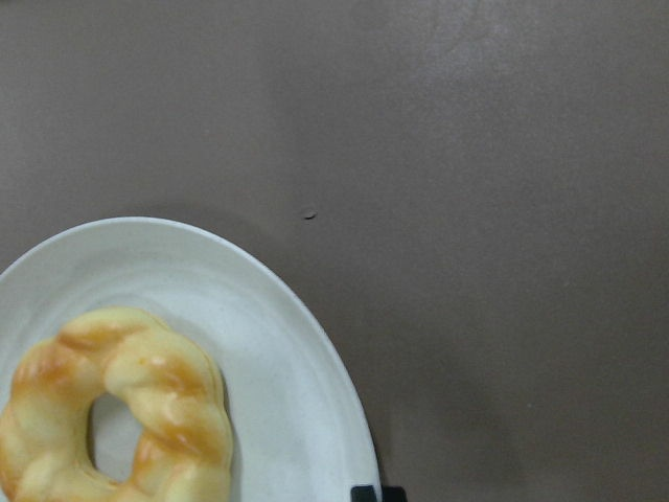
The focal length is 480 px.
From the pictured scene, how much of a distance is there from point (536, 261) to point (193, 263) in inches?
5.01

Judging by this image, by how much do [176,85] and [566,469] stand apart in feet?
0.72

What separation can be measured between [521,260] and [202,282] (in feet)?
0.39

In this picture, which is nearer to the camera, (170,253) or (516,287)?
(516,287)

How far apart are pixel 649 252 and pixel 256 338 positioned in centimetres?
13.9

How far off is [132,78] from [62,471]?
6.77 inches

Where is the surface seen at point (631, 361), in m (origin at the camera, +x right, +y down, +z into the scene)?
(0.095, 0.036, 0.155)

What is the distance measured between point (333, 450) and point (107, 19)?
226mm

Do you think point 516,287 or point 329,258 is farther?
point 329,258

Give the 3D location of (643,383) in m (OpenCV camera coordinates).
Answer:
(0.098, 0.043, 0.153)

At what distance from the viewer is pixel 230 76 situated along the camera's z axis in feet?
0.70

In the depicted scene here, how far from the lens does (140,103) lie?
0.745 ft

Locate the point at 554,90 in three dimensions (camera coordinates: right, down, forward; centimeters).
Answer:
(7.8, -5.7, 17.3)

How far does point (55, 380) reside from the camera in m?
0.18

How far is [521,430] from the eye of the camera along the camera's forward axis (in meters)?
0.16

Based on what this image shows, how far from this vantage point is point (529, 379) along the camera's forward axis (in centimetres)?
16.4

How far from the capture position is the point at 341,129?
0.20m

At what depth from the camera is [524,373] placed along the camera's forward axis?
16.4 cm

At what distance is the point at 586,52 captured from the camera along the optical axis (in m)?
0.17

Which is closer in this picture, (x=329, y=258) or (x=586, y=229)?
(x=586, y=229)

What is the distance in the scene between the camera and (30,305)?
0.683ft
